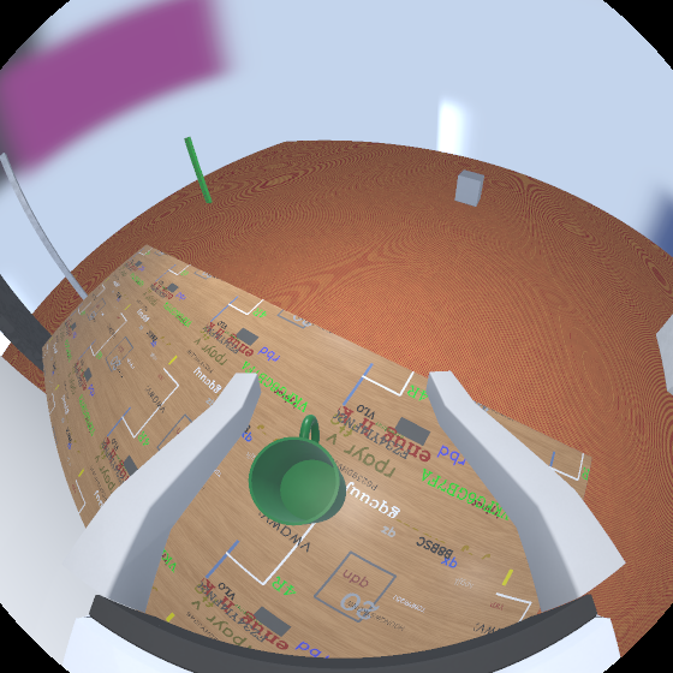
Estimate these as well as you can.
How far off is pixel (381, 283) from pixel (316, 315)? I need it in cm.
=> 40.2
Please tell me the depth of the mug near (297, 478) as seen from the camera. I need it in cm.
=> 28.7
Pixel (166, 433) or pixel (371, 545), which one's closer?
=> pixel (371, 545)
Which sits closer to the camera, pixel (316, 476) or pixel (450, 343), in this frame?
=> pixel (316, 476)
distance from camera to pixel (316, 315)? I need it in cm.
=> 130.9
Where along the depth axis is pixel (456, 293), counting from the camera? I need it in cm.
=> 131.6
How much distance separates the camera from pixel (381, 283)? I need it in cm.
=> 141.3
